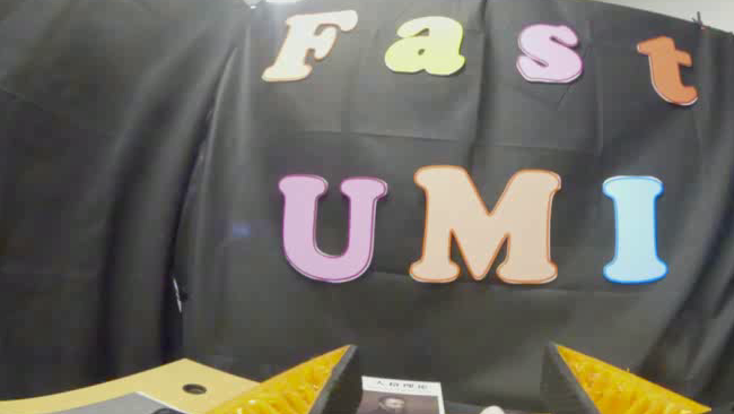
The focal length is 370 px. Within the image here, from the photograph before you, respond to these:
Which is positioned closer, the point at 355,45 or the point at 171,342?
the point at 171,342

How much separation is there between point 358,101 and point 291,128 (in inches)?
8.75

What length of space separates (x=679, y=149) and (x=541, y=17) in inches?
26.06

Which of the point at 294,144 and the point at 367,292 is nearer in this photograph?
the point at 367,292

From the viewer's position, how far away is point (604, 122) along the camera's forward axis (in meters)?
0.83

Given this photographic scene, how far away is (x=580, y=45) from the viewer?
2.977ft

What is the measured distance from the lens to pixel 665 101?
786 mm

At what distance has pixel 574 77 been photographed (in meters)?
0.89

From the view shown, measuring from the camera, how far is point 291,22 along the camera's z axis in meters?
1.23

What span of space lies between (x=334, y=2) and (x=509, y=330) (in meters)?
1.39

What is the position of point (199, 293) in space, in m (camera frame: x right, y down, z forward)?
(-0.511, 0.283, 0.999)

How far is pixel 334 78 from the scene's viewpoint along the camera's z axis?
43.59 inches

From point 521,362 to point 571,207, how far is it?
471mm

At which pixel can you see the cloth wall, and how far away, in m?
(461, 316), 0.853 m

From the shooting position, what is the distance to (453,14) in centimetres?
105.7

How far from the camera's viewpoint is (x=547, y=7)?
97.1cm

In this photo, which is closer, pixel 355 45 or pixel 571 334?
pixel 571 334

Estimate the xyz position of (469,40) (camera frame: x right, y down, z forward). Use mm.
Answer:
(288, -597, 1013)
